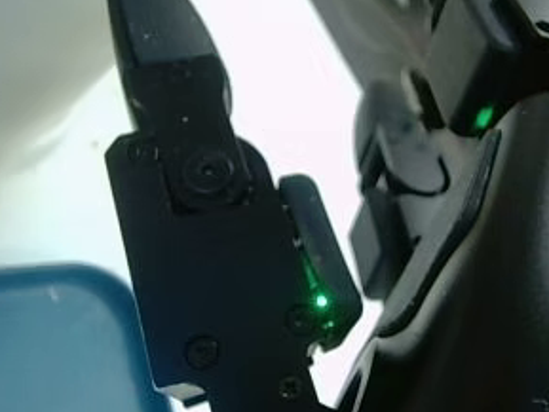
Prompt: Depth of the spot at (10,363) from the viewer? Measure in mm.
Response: 232 mm.

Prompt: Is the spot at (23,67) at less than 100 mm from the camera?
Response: No.

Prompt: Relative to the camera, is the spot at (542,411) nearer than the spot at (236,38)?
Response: Yes.

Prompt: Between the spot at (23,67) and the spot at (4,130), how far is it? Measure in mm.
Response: 32 mm.

